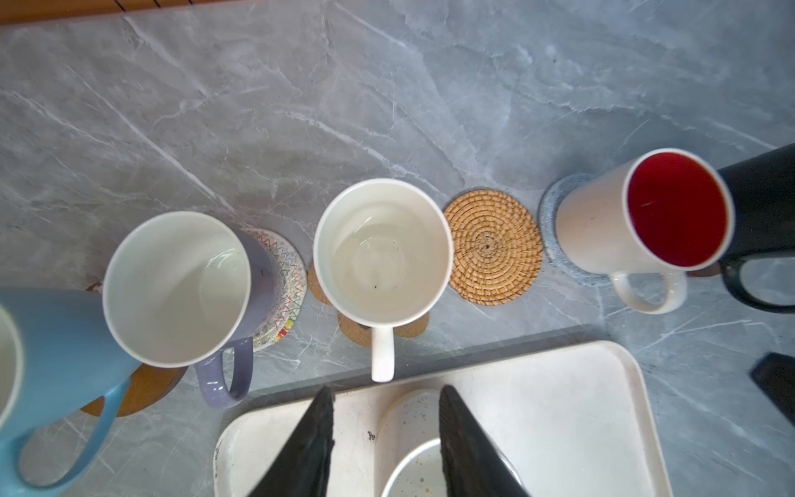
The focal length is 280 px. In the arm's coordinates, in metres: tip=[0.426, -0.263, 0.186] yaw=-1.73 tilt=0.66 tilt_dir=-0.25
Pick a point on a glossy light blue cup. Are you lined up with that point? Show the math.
Glossy light blue cup: at (64, 365)
Where the gripper would land, going straight down: (376, 359)
Error right in the picture ≈ -0.177 m
Error up in the picture ≈ -0.001 m
Picture right, in the arm's axes = (cos(yaw), sin(yaw)) = (cos(-1.73), sin(-1.73)) = (-0.159, -0.987)
Picture up, in the arm's axes = (-sin(yaw), cos(yaw)) = (0.987, -0.159)
Move = error right × picture right + error up × picture up = -0.177 × (-0.159, -0.987) + (-0.001) × (0.987, -0.159) = (0.027, 0.175) m
New position = tip + move = (0.426, -0.263) + (0.027, 0.175) = (0.453, -0.088) m
Length of the move = √(0.027² + 0.175²) = 0.177 m
Lined up (within 0.02 m)? 0.177 ≥ 0.02, so no
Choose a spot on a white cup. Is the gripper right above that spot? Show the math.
White cup: at (379, 240)
Where the gripper would land, going straight down: (376, 359)
Error right in the picture ≈ 0.007 m
Error up in the picture ≈ 0.085 m
Picture right, in the arm's axes = (cos(yaw), sin(yaw)) = (cos(-1.73), sin(-1.73)) = (-0.159, -0.987)
Picture up, in the arm's axes = (-sin(yaw), cos(yaw)) = (0.987, -0.159)
Move = error right × picture right + error up × picture up = 0.007 × (-0.159, -0.987) + 0.085 × (0.987, -0.159) = (0.083, -0.020) m
New position = tip + move = (0.426, -0.263) + (0.083, -0.020) = (0.509, -0.283) m
Length of the move = √(0.083² + (-0.020)²) = 0.085 m
Lined up (within 0.02 m)? 0.085 ≥ 0.02, so no
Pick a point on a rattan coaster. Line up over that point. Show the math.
Rattan coaster: at (498, 257)
Where the gripper would land, going straight down: (376, 359)
Error right in the picture ≈ 0.124 m
Error up in the picture ≈ 0.069 m
Picture right, in the arm's axes = (cos(yaw), sin(yaw)) = (cos(-1.73), sin(-1.73)) = (-0.159, -0.987)
Picture up, in the arm's axes = (-sin(yaw), cos(yaw)) = (0.987, -0.159)
Move = error right × picture right + error up × picture up = 0.124 × (-0.159, -0.987) + 0.069 × (0.987, -0.159) = (0.048, -0.133) m
New position = tip + move = (0.426, -0.263) + (0.048, -0.133) = (0.474, -0.396) m
Length of the move = √(0.048² + (-0.133)²) = 0.141 m
Lined up already (within 0.02 m)? 0.141 ≥ 0.02, so no
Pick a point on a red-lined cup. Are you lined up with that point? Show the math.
Red-lined cup: at (650, 218)
Where the gripper would land, going straight down: (376, 359)
Error right in the picture ≈ 0.257 m
Error up in the picture ≈ 0.100 m
Picture right, in the arm's axes = (cos(yaw), sin(yaw)) = (cos(-1.73), sin(-1.73)) = (-0.159, -0.987)
Picture up, in the arm's axes = (-sin(yaw), cos(yaw)) = (0.987, -0.159)
Move = error right × picture right + error up × picture up = 0.257 × (-0.159, -0.987) + 0.100 × (0.987, -0.159) = (0.058, -0.270) m
New position = tip + move = (0.426, -0.263) + (0.058, -0.270) = (0.484, -0.533) m
Length of the move = √(0.058² + (-0.270)²) = 0.276 m
Lined up (within 0.02 m)? 0.276 ≥ 0.02, so no
